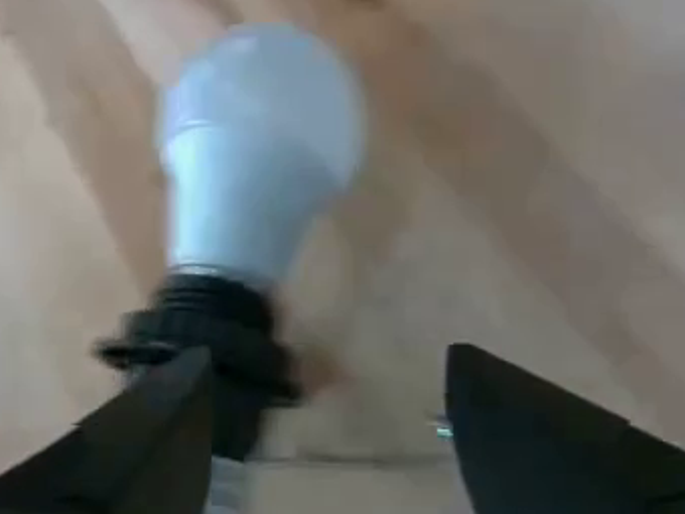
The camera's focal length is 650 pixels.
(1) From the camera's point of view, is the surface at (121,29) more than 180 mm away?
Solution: Yes.
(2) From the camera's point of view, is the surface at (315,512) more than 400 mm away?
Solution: No.
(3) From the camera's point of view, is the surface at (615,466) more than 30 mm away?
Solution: Yes.
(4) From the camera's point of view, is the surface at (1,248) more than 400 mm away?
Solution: No.
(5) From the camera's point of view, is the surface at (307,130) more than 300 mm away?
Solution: No.
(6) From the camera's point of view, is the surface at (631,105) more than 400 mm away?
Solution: No.
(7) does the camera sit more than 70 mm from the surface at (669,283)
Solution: Yes.
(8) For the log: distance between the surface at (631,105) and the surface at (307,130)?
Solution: 88 mm.
